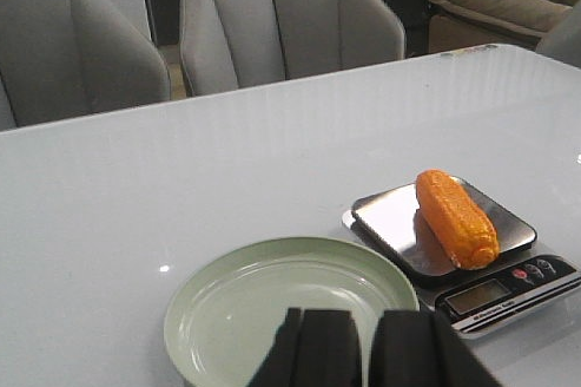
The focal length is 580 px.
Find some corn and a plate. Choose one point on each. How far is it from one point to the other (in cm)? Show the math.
Corn: pixel (463, 229), depth ≈ 47.0 cm
Plate: pixel (225, 315), depth ≈ 47.8 cm
Offset in the image plane ≈ 20.8 cm
Depth offset = 47.8 − 47.0 = 0.8 cm
Total distance = √(offset in the image plane² + depth offset²) = √(20.8² + 0.8²) = 20.8 cm
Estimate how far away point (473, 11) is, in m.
1.87
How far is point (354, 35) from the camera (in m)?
1.27
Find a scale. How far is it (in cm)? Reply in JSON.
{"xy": [481, 300], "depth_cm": 47.5}
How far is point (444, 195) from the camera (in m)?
0.52
